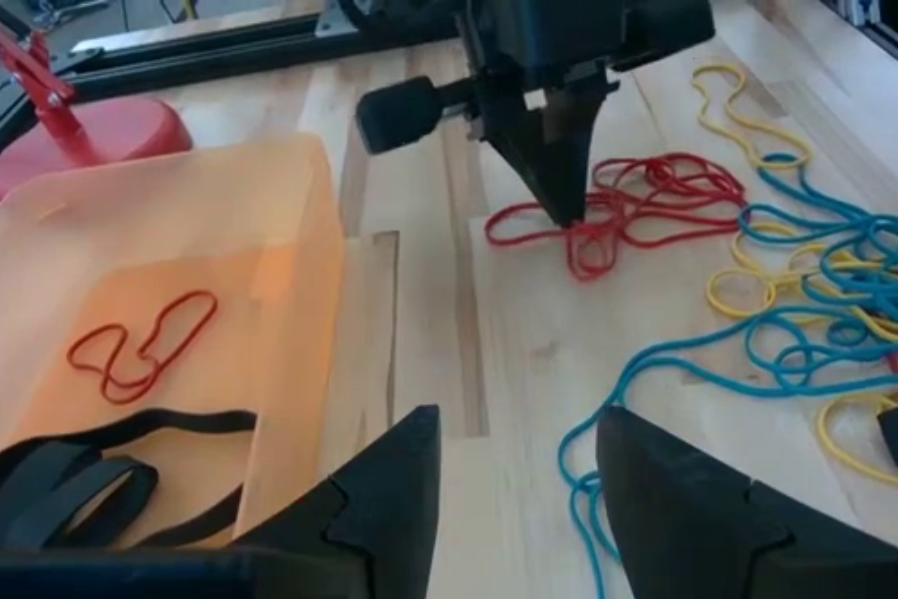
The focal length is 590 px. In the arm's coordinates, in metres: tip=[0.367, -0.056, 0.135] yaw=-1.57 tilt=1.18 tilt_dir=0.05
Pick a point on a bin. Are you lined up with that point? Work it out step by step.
Bin: pixel (157, 270)
Where the gripper would land if lowered straight down: below the picture
Error right in the picture ≈ -0.220 m
Error up in the picture ≈ 0.225 m
Picture right, in the arm's axes = (cos(yaw), sin(yaw)) = (cos(-1.57), sin(-1.57)) = (0.001, -1.000)
Picture up, in the arm's axes = (-sin(yaw), cos(yaw)) = (1.000, 0.001)
Move = error right × picture right + error up × picture up = -0.220 × (0.001, -1.000) + 0.225 × (1.000, 0.001) = (0.225, 0.220) m
Goal = tip + move = (0.367, -0.056) + (0.225, 0.220) = (0.592, 0.164) m
Distance to move = √(0.225² + 0.220²) = 0.315 m
Lined up (within 0.02 m)? 0.315 ≥ 0.02, so no
